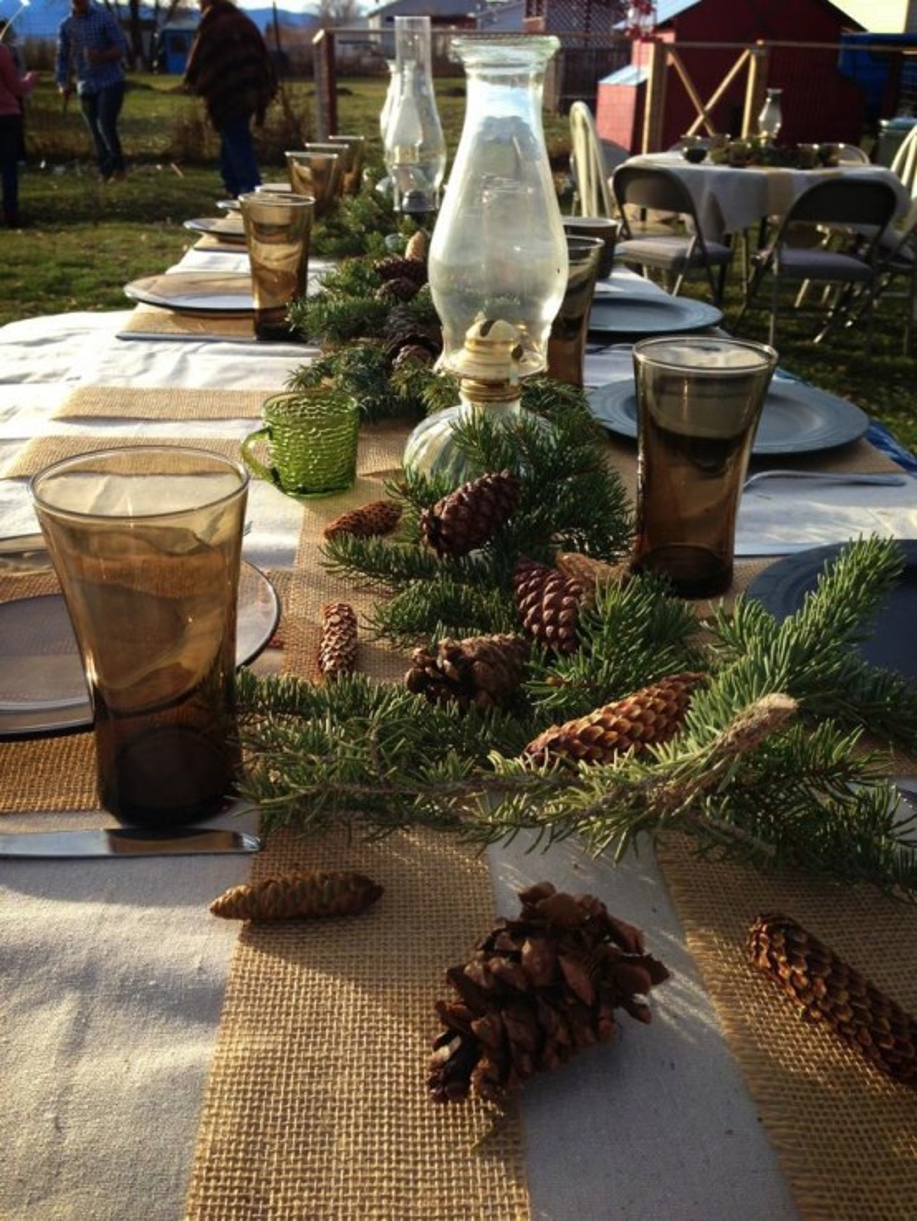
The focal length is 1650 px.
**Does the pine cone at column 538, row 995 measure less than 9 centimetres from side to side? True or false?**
true

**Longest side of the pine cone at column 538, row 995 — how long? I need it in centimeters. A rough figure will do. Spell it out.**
eight centimetres

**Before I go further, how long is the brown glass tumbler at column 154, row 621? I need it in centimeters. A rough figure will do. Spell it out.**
thirteen centimetres

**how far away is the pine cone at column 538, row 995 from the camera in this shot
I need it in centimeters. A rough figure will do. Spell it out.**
fifty-one centimetres

